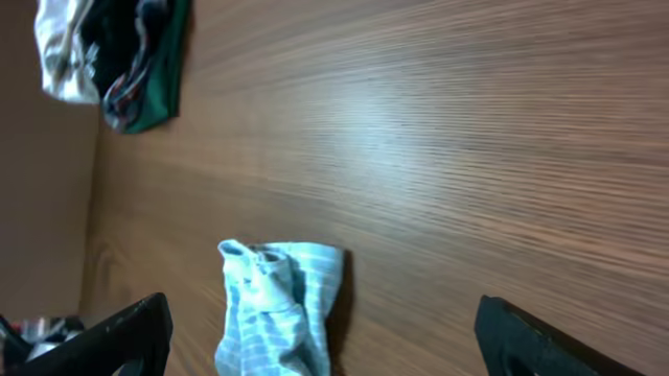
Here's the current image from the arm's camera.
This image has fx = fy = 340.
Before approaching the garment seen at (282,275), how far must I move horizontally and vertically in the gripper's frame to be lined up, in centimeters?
Left by 4.1 cm and down by 11.0 cm.
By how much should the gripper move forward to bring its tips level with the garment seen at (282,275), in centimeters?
15.1 cm.
